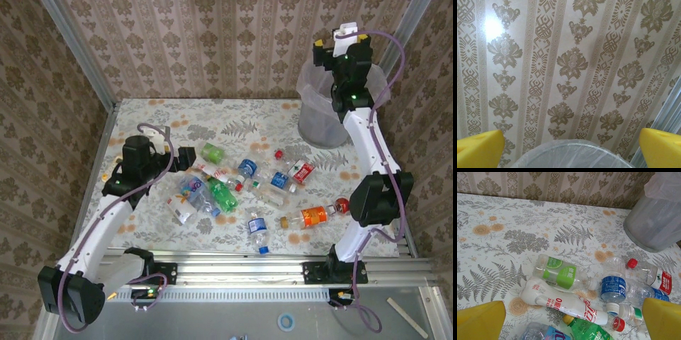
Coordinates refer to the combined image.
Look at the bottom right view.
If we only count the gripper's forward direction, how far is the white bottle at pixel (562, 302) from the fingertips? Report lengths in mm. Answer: 136 millimetres
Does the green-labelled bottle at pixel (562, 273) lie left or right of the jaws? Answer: Left
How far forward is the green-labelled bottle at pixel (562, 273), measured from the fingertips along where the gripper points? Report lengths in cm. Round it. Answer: 20 centimetres
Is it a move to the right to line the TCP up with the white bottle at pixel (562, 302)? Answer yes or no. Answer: No
